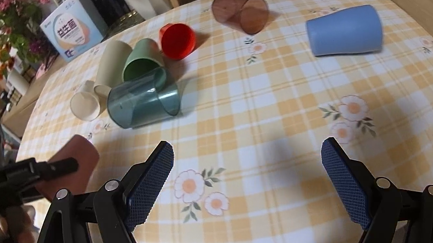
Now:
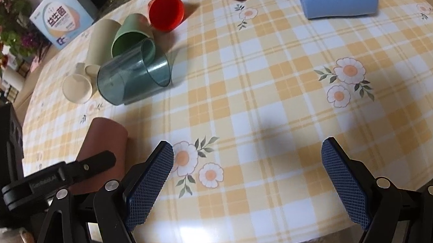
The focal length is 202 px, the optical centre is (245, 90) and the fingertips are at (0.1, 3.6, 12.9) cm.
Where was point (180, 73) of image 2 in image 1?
[189, 103]
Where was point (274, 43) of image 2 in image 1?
[282, 79]
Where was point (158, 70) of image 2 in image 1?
[168, 98]
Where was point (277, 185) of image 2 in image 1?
[280, 214]
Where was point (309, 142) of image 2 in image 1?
[312, 176]
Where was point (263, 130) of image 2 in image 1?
[268, 164]
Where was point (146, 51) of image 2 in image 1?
[157, 79]
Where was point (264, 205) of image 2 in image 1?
[267, 233]
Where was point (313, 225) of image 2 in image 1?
out of view
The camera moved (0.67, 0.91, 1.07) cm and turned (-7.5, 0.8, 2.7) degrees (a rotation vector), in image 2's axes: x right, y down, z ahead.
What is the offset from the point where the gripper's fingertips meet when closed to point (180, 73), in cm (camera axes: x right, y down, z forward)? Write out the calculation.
In image 1: (189, 103)
Lens distortion: small
Corrected for the turn = (189, 103) rotated by (7.5, -0.8, -2.7) degrees = (186, 79)
Parallax in x = 186 − 180 = 6 px, too small to triangulate
Estimated depth ≈ 26.8 cm
Right of the camera ≈ -9.0 cm
Down from the camera ≈ -2.4 cm
Offset = (right, down, depth) − fingertips = (-9.0, -2.4, 26.8) − (0.1, 3.6, 12.9) = (-9.1, -6.0, 13.9) cm
Would closing now pinch that exact spot? no
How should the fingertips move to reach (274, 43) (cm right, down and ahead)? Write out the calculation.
In image 1: (282, 79)
Lens distortion: small
Corrected for the turn = (282, 79) rotated by (7.5, -0.8, -2.7) degrees = (278, 51)
Parallax in y = 51 − 43 = 8 px, too small to triangulate
Estimated depth ≈ 25.7 cm
Right of the camera ≈ 3.8 cm
Down from the camera ≈ -6.2 cm
Offset = (right, down, depth) − fingertips = (3.8, -6.2, 25.7) − (0.1, 3.6, 12.9) = (3.7, -9.8, 12.8) cm
Would closing now pinch that exact spot? no
